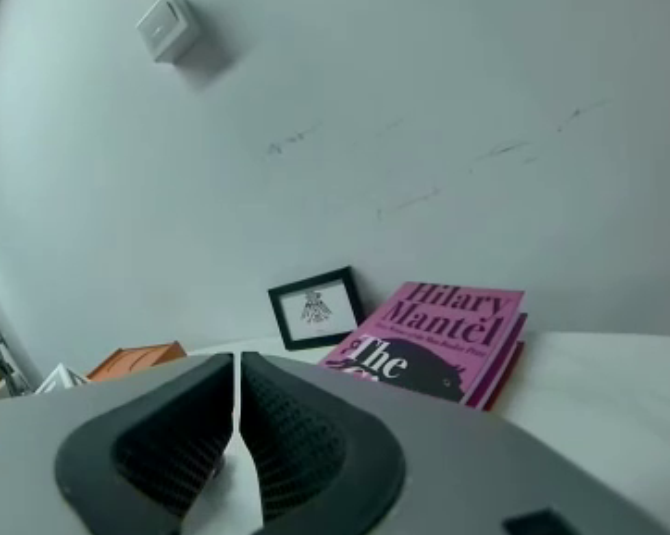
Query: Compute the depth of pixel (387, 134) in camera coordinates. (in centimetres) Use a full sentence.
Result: Pixel (387, 134) has a depth from the camera of 35.5 cm.
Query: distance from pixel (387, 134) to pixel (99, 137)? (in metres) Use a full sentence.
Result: Between pixel (387, 134) and pixel (99, 137), the distance is 0.603 m.
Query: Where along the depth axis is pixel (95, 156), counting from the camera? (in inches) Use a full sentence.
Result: Measured from the camera, pixel (95, 156) is 17.8 in away.
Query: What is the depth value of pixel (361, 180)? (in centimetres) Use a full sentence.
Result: Seen from the camera, pixel (361, 180) lies at a depth of 39.0 cm.
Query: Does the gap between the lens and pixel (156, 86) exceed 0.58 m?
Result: No
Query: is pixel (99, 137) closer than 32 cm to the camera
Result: No
